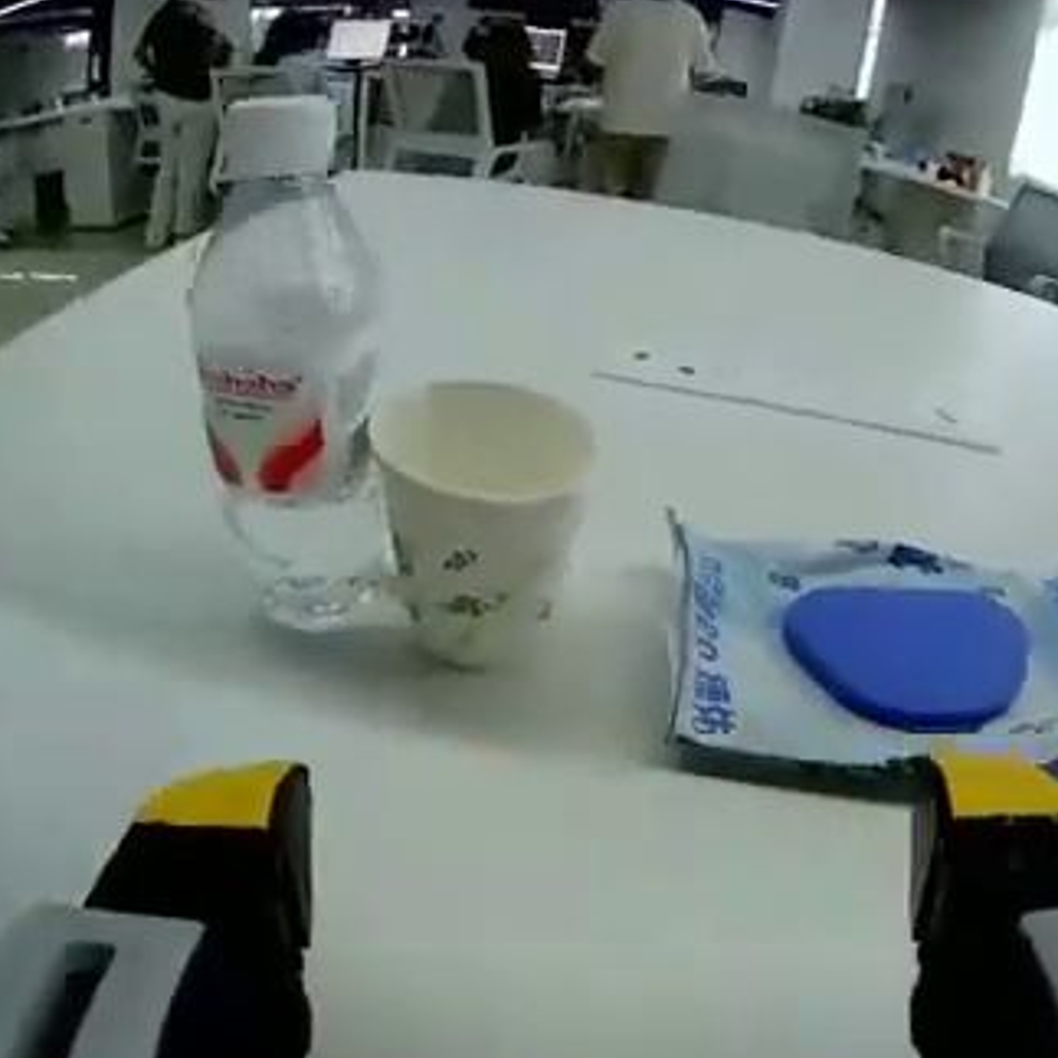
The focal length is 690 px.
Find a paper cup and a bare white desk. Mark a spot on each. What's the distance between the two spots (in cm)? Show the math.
Paper cup: at (483, 519), depth ≈ 18.7 cm
Bare white desk: at (623, 342), depth ≈ 49.4 cm
Difference across the image ≈ 11.3 cm
Depth difference = 49.4 - 18.7 = 30.7 cm
Straight-line distance = √(difference across the image² + depth difference²) = √(11.3² + 30.7²) = 32.7 cm
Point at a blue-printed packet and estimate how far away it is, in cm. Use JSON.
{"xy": [902, 656], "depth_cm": 24.1}
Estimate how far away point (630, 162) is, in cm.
258.2
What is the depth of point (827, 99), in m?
3.121
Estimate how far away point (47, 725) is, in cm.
16.6
